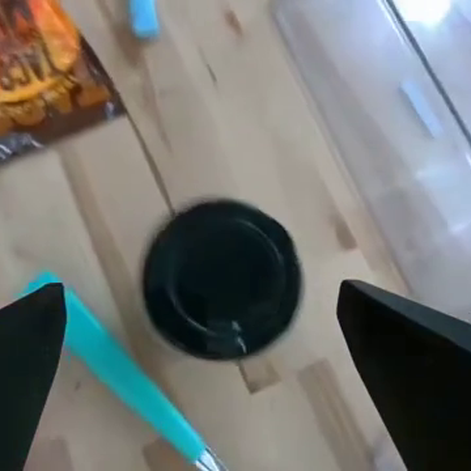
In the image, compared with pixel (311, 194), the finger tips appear lower.
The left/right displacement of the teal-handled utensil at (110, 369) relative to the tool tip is 3.9 cm to the left.
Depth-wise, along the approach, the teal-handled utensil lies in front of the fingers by 6.4 cm.
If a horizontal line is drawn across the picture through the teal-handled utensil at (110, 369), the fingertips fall above it.
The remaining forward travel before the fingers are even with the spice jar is 0.8 cm.
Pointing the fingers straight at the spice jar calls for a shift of 0.3 cm to the right and 0.4 cm up.
